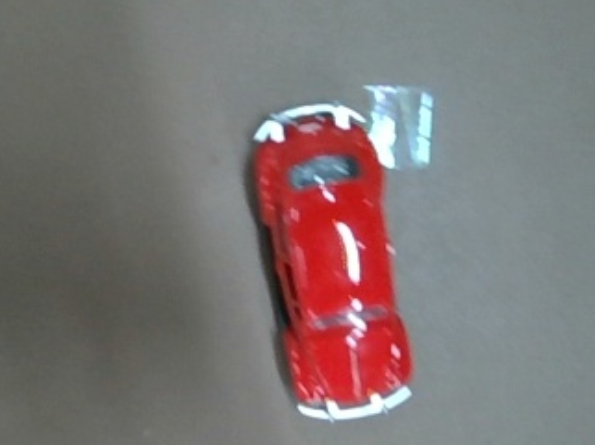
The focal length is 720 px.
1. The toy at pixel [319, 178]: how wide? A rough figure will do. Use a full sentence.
The toy at pixel [319, 178] is roughly 43 mm across.
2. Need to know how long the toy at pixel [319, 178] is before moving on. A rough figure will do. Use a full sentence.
The span of the toy at pixel [319, 178] along its longest direction is 122 mm.
